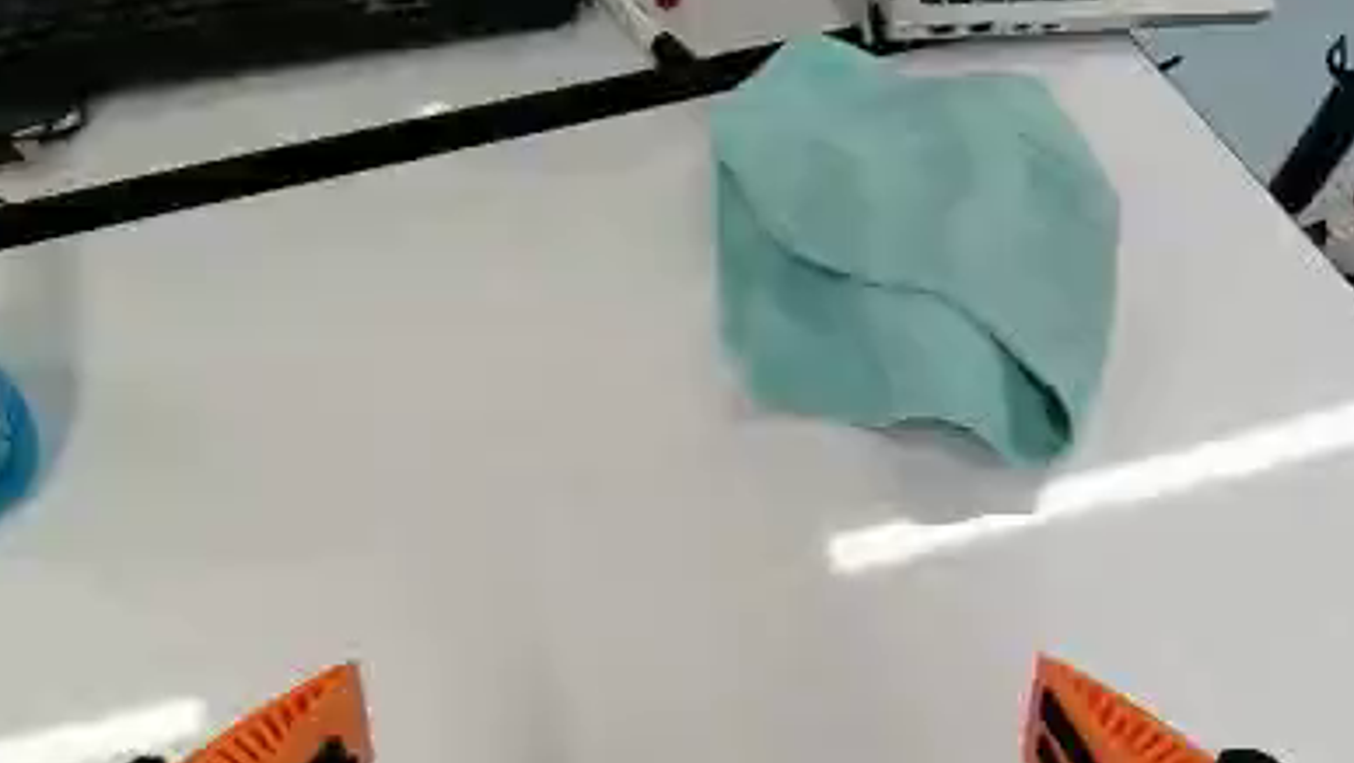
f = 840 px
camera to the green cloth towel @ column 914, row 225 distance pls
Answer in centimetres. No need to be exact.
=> 36
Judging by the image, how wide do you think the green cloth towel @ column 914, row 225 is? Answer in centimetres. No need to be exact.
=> 18
